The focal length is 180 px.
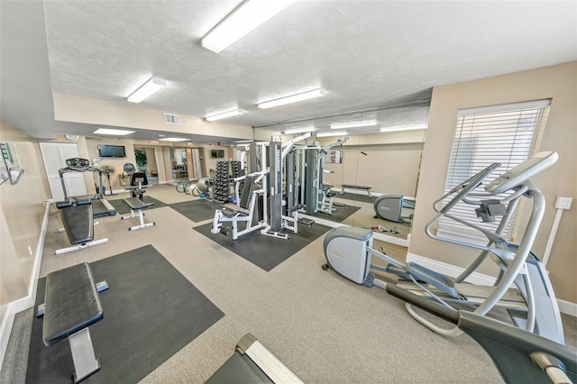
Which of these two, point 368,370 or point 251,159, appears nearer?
point 368,370

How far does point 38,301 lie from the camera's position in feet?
6.79

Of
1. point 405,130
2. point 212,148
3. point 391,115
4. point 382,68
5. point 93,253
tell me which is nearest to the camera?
point 382,68

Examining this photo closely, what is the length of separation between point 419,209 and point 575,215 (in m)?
1.28

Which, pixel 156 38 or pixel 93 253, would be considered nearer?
pixel 156 38

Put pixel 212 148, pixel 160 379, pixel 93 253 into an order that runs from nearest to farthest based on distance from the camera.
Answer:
1. pixel 160 379
2. pixel 93 253
3. pixel 212 148

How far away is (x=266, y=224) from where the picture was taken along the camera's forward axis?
155 inches

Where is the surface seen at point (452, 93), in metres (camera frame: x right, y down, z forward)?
(2.04, -1.23, 2.30)

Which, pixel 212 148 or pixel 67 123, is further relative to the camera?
pixel 212 148

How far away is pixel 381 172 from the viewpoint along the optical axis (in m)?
4.32

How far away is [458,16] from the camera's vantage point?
1.26m

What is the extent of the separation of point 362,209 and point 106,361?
496cm

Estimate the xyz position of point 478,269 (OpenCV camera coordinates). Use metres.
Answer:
(2.45, 1.01, 2.38)

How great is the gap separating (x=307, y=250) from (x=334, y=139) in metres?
4.50

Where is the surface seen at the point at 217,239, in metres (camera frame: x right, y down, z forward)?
(-1.37, 0.92, 3.58)

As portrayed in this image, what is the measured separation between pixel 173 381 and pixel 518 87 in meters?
4.15

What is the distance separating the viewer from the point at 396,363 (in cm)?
147

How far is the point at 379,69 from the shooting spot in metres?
2.06

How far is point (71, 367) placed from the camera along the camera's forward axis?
1429 millimetres

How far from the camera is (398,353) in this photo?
5.08 feet

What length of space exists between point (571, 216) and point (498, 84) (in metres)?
1.56

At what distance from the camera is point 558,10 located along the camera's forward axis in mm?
1172

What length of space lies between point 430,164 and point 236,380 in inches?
120
